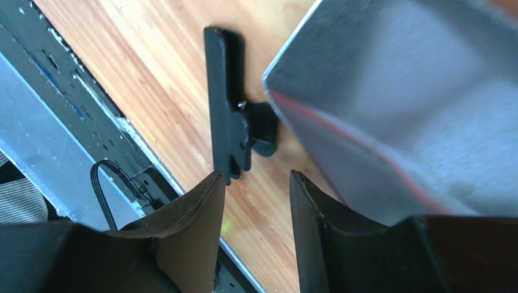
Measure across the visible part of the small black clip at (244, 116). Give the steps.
Actual size ≈ 7.0 cm
Edges: (238, 33), (248, 170)
Size in the image = √((248 − 238)² + (170 − 33)²) = 137 px
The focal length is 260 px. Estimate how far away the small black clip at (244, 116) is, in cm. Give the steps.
Distance = focal length × actual size ÷ size in the image = 260 × 7.0 ÷ 137 = 13.3 cm
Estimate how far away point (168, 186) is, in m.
0.25
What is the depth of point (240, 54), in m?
0.13
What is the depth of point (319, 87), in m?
0.12
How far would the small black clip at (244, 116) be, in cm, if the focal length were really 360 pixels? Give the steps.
Distance = focal length × actual size ÷ size in the image = 360 × 7.0 ÷ 137 = 18.4 cm
